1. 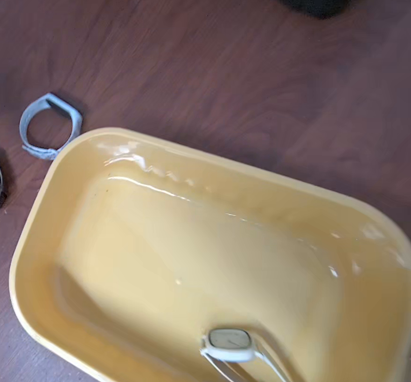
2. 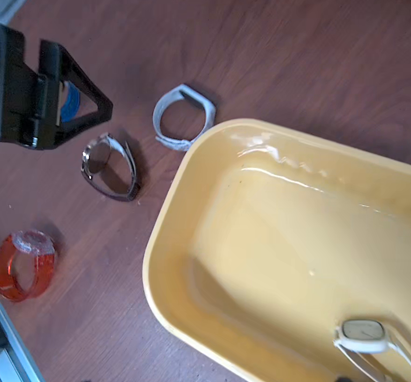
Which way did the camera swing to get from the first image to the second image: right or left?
left

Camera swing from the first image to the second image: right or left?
left

